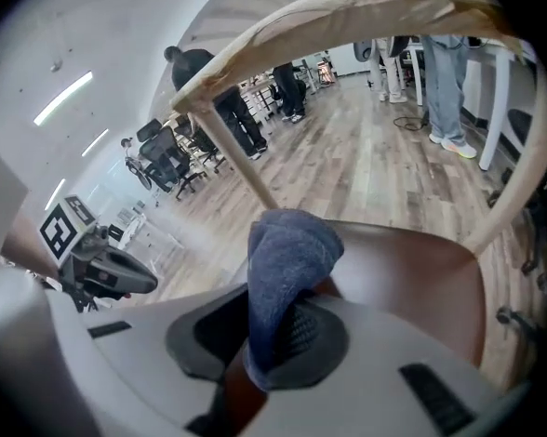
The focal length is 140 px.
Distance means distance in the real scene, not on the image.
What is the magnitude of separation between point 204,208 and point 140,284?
139.8cm

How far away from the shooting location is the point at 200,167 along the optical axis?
2423 millimetres

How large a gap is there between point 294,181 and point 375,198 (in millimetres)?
557

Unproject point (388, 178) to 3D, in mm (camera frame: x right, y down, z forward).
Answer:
(673, -233, 686)

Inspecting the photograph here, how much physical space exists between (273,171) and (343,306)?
1269 mm

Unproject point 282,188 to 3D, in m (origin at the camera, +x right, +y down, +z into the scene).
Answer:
(0.067, -0.227, 1.039)

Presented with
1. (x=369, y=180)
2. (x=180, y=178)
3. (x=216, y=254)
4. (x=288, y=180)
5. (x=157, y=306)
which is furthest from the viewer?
(x=180, y=178)

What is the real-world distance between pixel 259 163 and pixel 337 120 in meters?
1.067

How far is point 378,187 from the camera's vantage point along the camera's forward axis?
684 millimetres

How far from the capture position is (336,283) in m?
0.163

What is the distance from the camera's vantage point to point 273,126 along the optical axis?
7.054 feet

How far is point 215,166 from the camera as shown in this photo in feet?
6.149

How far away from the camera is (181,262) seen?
1029 millimetres

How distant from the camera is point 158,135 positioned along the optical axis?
4.066ft

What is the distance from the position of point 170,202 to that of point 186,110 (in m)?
2.773

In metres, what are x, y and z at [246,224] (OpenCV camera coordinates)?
(-0.184, 0.042, 0.963)

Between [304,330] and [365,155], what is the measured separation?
114.7 centimetres

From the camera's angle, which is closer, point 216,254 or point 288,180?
point 216,254

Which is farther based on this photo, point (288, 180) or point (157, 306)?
point (288, 180)

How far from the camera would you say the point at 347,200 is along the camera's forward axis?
0.730 metres

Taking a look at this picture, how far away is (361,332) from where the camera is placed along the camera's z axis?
4.4 centimetres

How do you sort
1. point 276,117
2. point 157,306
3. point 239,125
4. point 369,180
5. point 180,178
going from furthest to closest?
point 276,117
point 180,178
point 239,125
point 369,180
point 157,306

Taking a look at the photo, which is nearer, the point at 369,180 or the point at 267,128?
the point at 369,180
